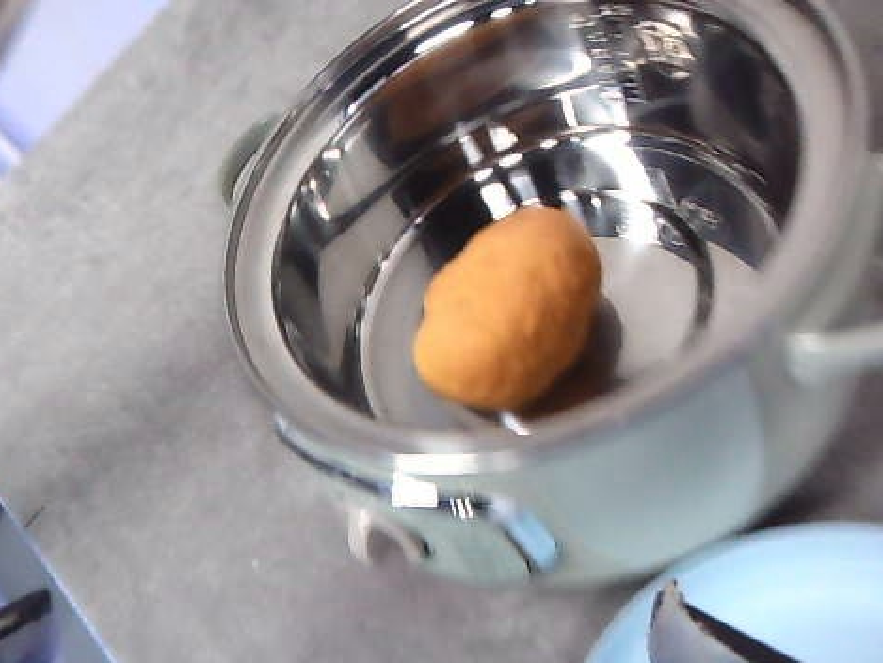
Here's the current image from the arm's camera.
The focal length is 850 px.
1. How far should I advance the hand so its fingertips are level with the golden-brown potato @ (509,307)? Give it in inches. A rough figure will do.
Approximately 8 inches.
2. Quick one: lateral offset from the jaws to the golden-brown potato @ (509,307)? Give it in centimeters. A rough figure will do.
Right by 6 centimeters.
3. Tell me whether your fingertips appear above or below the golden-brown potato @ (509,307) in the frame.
Below.
